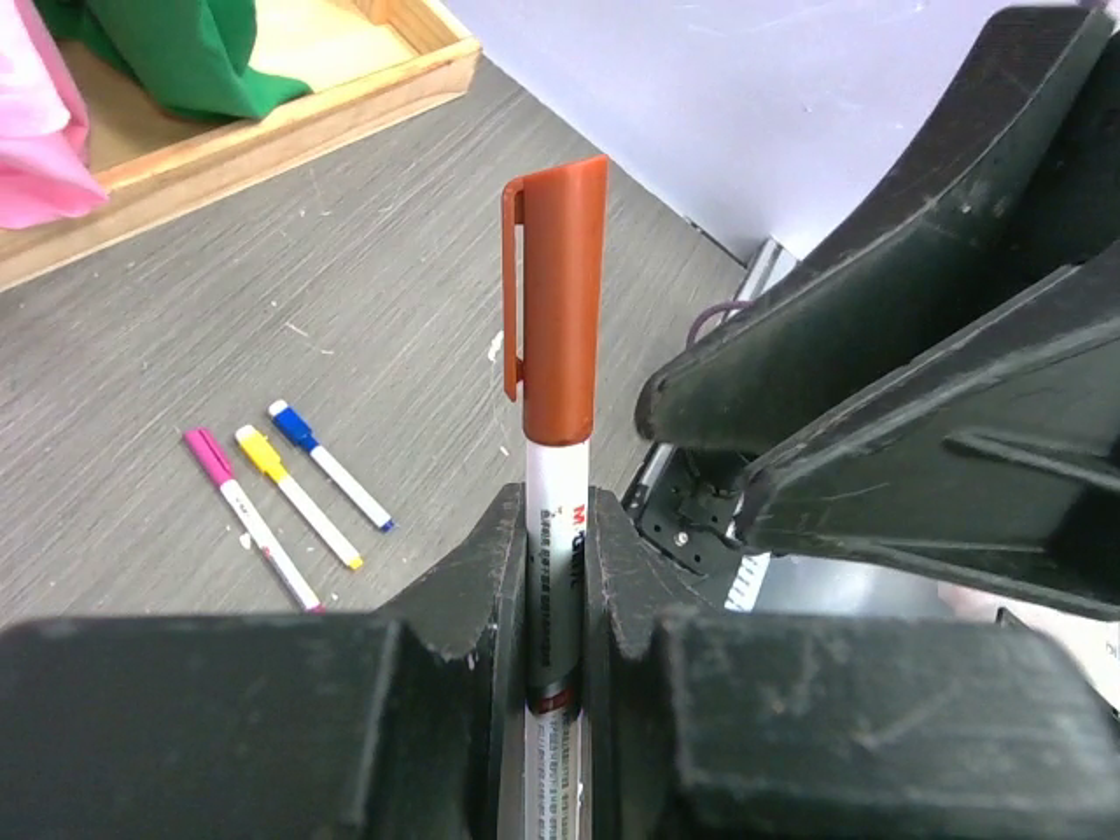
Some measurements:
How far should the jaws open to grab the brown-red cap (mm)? 14 mm
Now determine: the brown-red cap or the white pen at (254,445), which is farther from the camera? The white pen
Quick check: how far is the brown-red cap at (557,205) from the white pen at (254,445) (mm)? 387 mm
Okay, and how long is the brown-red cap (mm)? 39 mm
